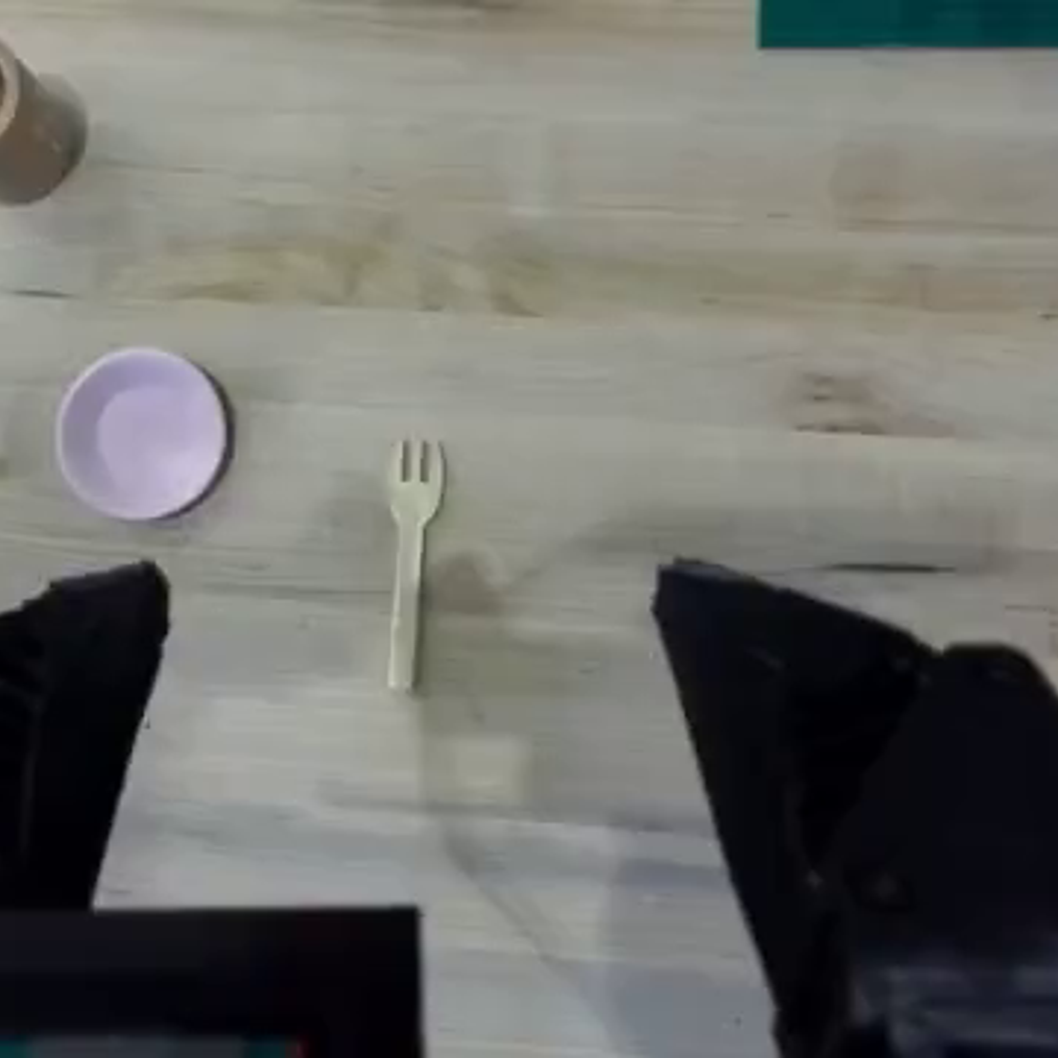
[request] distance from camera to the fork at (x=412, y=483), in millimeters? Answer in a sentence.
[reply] From where the picture was taken, the fork at (x=412, y=483) is about 487 mm away.
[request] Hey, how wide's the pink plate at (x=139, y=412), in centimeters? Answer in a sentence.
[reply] The width of the pink plate at (x=139, y=412) is 8.0 cm.
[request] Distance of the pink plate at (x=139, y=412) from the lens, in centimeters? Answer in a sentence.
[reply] The pink plate at (x=139, y=412) is at a depth of 49.7 cm.
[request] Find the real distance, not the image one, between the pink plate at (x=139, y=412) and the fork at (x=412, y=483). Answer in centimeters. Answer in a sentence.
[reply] The pink plate at (x=139, y=412) and the fork at (x=412, y=483) are 13.1 cm apart.
